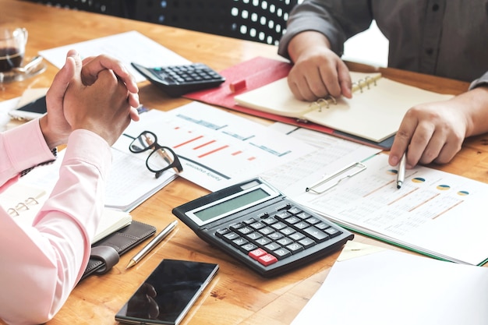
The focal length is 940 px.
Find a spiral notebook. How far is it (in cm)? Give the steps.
Pixel: (346, 112)
Opposite edges: (235, 101), (450, 97)
Span in the image = √((450 − 235)² + (101 − 97)²) = 215 px
Real span ≈ 31.4 cm
Distance = focal length × real span / span in the image = 940 × 31.4 / 215 = 137.3 cm
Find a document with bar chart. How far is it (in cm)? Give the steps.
Pixel: (216, 144)
Opposite edges: (127, 128), (312, 150)
Span in the image = √((312 − 127)² + (150 − 128)²) = 186 px
Real span ≈ 25.4 cm
Distance = focal length × real span / span in the image = 940 × 25.4 / 186 = 128.4 cm
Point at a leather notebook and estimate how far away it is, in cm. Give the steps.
Pixel: (116, 247)
Opposite edges: (80, 280), (150, 224)
Span in the image = √((150 − 80)² + (280 − 224)²) = 90 px
Real span ≈ 9.9 cm
Distance = focal length × real span / span in the image = 940 × 9.9 / 90 = 103.4 cm
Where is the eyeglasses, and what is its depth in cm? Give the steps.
Pixel: (157, 155)
Opposite edges: (136, 138), (180, 171)
Span in the image = √((180 − 136)² + (171 − 138)²) = 55 px
Real span ≈ 7.3 cm
Distance = focal length × real span / span in the image = 940 × 7.3 / 55 = 124.8 cm
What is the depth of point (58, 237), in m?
0.963
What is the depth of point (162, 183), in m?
1.170
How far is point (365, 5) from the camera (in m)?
1.629
